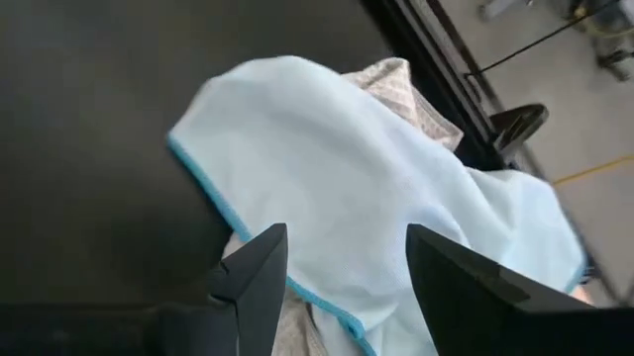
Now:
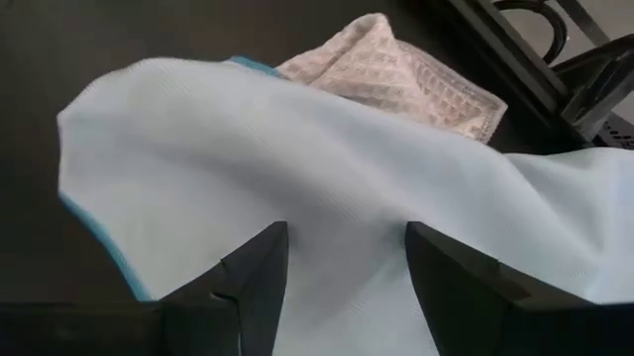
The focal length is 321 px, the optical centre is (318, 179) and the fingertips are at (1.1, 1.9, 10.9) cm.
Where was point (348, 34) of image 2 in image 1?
[381, 67]
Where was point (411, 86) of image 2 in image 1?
[413, 108]
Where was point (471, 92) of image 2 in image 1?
[441, 120]
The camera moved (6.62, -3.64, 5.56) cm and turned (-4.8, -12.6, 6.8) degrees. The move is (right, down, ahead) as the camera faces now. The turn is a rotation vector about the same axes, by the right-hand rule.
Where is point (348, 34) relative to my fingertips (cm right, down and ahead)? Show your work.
Match in image 1: (381, 67)
Lens distortion: small
Without the rotation = (381, 67) rotated by (4.8, 12.6, -6.8) degrees = (445, 15)
Disparity in x = 445 − 348 = 97 px
Pixels from centre = 445 − 318 = 127 px
Depth = (focal length × move right − pixels from centre × move ahead) / disparity = (321 × 6.62 − 127 × 5.56) / 97 = (2125.02 − 706.12) / 97 = 1418.9 / 97 = 14.6 cm
Right of the camera = (x − centre x) × depth / focal length = (348 − 318) × 14.6 / 321 = 1.4 cm
Down from the camera = (y − centre y) × depth / focal length = (34 − 179) × 14.6 / 321 = -6.6 cm
Offset = (right, down, depth) − fingertips = (1.4, -6.6, 14.6) − (1.1, 1.9, 10.9) = (0.3, -8.5, 3.7) cm
Would the fingertips close on that exact spot? no
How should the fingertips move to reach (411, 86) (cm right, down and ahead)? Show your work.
Match in image 1: (413, 108)
Lens distortion: small
Without the rotation = (413, 108) rotated by (4.8, 12.6, -6.8) degrees = (488, 54)
Disparity in x = 488 − 411 = 77 px
Pixels from centre = 488 − 318 = 170 px
Depth = (focal length × move right − pixels from centre × move ahead) / disparity = (321 × 6.62 − 170 × 5.56) / 77 = (2125.02 − 945.2) / 77 = 1179.82 / 77 = 15.3 cm
Right of the camera = (x − centre x) × depth / focal length = (411 − 318) × 15.3 / 321 = 4.4 cm
Down from the camera = (y − centre y) × depth / focal length = (86 − 179) × 15.3 / 321 = -4.4 cm
Offset = (right, down, depth) − fingertips = (4.4, -4.4, 15.3) − (1.1, 1.9, 10.9) = (3.3, -6.3, 4.4) cm
Would the fingertips close on that exact spot? no
